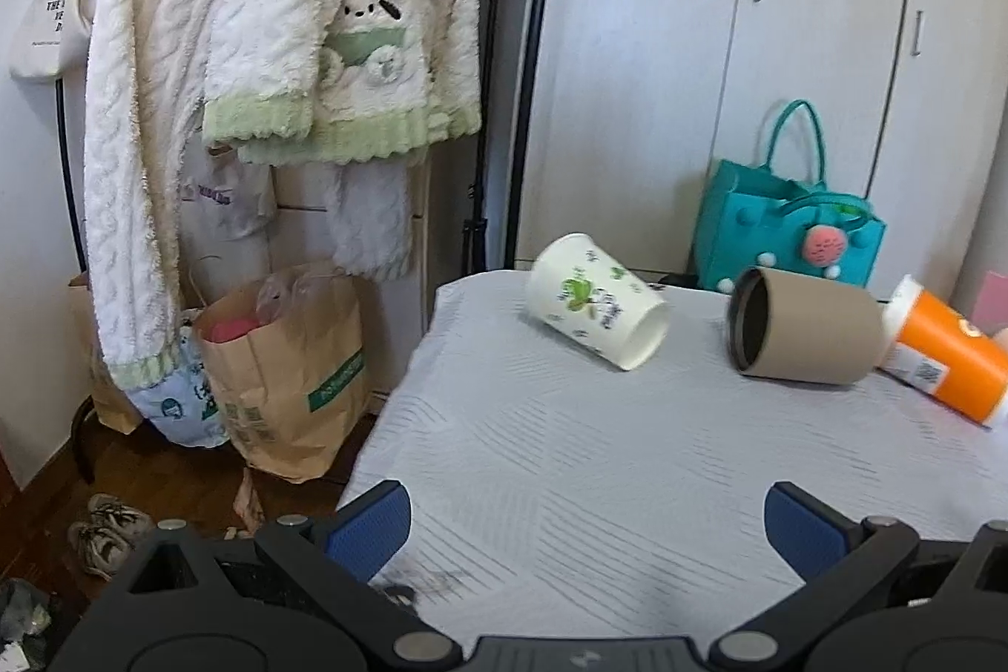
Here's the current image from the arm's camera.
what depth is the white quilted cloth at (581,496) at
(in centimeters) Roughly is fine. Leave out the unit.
26
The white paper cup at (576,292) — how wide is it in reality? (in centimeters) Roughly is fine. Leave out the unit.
6
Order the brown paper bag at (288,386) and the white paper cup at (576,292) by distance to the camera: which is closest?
white paper cup
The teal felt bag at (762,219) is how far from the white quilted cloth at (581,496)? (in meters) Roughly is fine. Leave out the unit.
0.67
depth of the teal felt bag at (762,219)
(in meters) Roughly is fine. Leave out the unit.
0.80
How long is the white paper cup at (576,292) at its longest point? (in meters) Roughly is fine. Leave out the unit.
0.10
